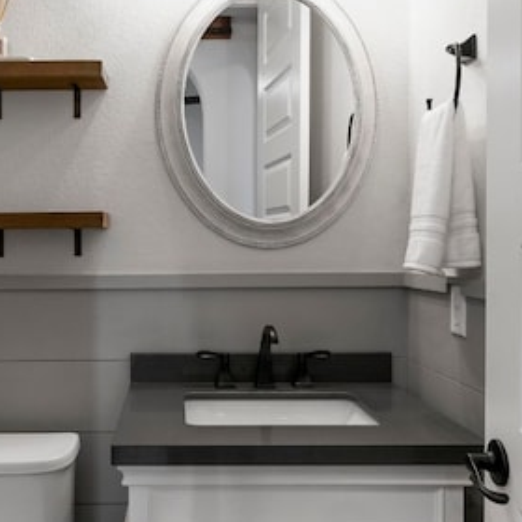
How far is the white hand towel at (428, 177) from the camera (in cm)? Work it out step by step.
Endpoints: (439, 104), (422, 273)
Real size ≈ 37.2 cm
Apparent size = √((439 − 422)² + (273 − 104)²) = 170 px
Focal length ≈ 720 px
Depth = focal length × real size / apparent size = 720 × 37.2 / 170 = 157.6 cm
